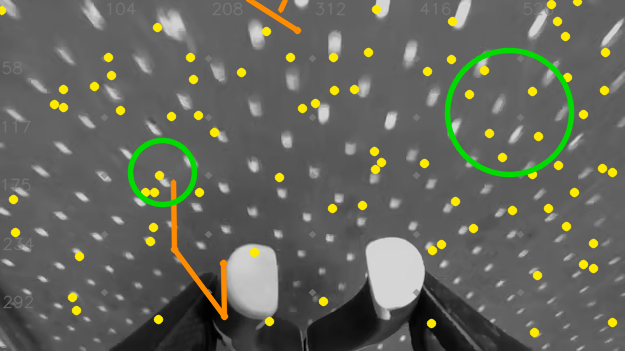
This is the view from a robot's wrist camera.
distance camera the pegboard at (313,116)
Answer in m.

It's 0.130 metres away.

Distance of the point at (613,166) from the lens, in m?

It's 0.142 metres away.

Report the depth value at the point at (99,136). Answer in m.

0.135 metres.

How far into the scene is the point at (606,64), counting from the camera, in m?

Around 0.119 metres.

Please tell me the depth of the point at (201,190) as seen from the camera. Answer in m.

It's about 0.150 metres away.

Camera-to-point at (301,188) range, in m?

It's about 0.149 metres away.

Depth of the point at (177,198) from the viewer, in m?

0.152 metres, roughly.

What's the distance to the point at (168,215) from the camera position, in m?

Its depth is about 0.157 metres.

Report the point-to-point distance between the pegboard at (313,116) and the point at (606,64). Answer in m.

Just about 0.113 metres.

